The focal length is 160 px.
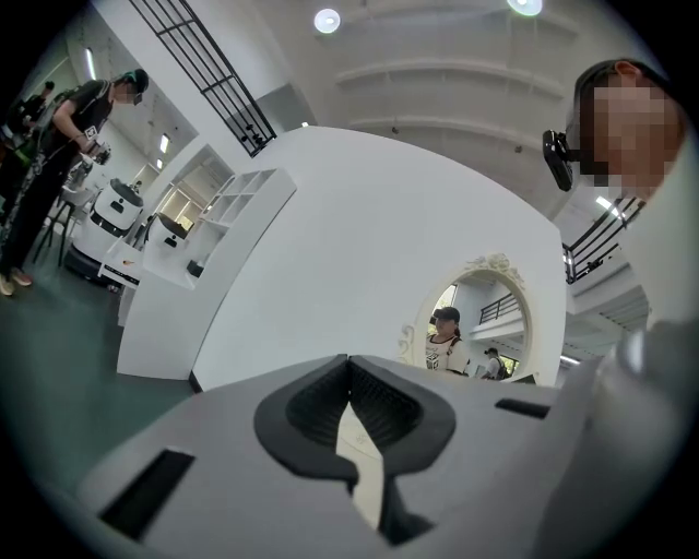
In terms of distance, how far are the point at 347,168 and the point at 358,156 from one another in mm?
212

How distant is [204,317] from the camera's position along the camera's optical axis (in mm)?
961

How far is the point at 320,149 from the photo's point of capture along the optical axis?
1681 millimetres

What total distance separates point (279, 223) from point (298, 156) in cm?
121.2

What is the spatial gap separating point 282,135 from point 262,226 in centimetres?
297.9

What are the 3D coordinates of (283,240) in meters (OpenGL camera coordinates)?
(-0.460, 0.249, -1.114)

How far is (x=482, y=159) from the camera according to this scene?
3439 millimetres

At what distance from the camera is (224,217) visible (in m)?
1.147

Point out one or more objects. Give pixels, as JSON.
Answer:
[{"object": "mirror", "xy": [481, 328]}]

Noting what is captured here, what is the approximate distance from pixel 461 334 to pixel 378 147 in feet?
5.449

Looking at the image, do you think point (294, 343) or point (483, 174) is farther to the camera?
point (483, 174)

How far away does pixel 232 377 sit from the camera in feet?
2.592

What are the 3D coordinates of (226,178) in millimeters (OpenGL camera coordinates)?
(-2514, 2018, -2650)

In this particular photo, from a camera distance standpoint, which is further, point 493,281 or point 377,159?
point 377,159

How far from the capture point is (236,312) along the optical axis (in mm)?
976

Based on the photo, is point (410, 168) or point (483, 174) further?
point (483, 174)

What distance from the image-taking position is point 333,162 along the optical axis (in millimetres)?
1417

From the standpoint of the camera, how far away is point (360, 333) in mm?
691
